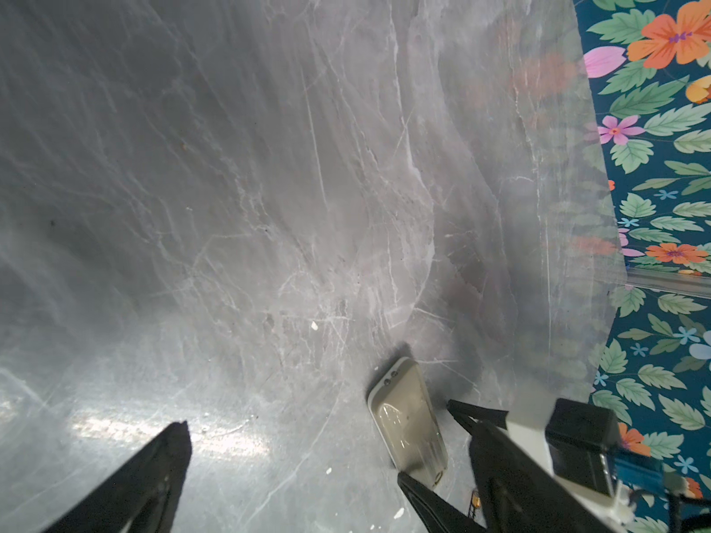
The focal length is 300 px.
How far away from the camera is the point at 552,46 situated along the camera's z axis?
0.323m

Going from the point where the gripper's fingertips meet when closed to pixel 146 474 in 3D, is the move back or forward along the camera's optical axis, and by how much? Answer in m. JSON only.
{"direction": "back", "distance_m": 0.024}

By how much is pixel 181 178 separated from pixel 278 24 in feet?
0.270

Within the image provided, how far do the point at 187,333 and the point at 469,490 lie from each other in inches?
15.41

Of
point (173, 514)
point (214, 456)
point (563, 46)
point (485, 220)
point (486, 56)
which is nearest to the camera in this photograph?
point (173, 514)

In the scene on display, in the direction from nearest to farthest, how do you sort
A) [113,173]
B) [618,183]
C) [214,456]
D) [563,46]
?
[113,173]
[214,456]
[563,46]
[618,183]

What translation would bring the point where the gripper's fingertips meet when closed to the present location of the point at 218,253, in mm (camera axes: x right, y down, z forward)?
(-57, -57, 43)

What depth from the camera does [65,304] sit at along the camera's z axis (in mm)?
103

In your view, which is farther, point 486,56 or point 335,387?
point 486,56

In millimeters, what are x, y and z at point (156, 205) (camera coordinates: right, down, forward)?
(-82, -24, 117)

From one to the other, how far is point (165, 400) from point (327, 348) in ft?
0.297

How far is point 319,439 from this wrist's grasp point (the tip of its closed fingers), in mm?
119

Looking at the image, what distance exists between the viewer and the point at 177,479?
3.28 inches

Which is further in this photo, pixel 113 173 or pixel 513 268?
pixel 513 268

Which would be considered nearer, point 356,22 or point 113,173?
point 113,173

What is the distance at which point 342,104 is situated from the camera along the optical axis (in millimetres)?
168

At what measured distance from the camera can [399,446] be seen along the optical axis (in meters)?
0.225

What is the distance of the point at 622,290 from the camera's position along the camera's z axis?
29.69 inches

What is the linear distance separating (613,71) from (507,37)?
26.2cm

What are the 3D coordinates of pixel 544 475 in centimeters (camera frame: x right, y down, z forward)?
(4.2, 4.4, 7.0)

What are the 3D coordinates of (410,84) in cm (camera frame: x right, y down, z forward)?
(3.5, -11.2, 19.9)

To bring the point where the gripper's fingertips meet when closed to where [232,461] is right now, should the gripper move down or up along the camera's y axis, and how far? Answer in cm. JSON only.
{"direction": "down", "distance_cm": 4.8}

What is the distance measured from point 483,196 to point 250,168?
0.718 feet

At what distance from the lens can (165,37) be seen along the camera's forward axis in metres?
0.111

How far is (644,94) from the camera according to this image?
16.95 inches

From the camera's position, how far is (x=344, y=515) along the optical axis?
0.227 meters

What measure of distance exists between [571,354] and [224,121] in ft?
2.151
